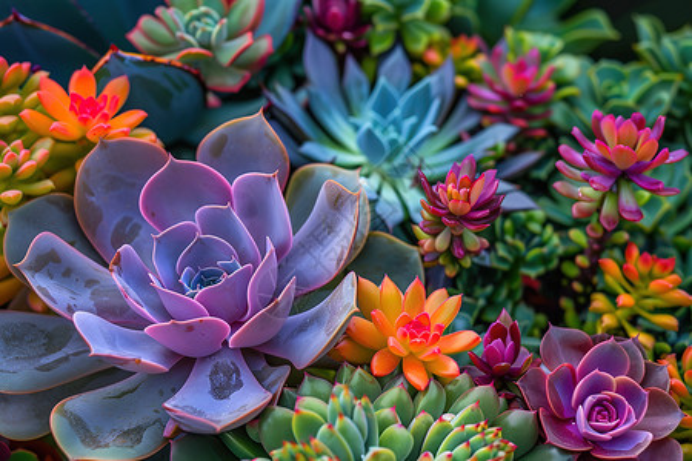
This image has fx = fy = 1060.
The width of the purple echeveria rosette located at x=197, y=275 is 131 millimetres.
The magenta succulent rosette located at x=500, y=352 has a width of 28 millimetres.
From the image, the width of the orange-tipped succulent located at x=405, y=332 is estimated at 53 millimetres.
